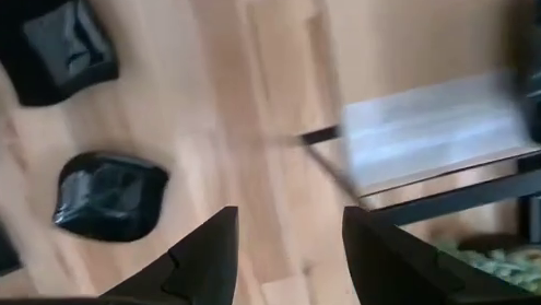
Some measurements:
point (378, 133) or point (314, 223) in front:
Point (378, 133)
point (518, 189) depth (from camera):
8.1 in
point (378, 133) → point (371, 145) length:
0.3 in
farther of point (20, 59) and point (371, 145):
Point (20, 59)
Euclidean point (55, 241)–point (20, 59):
6.7 in
d(point (518, 189), point (267, 56)):
8.1 in
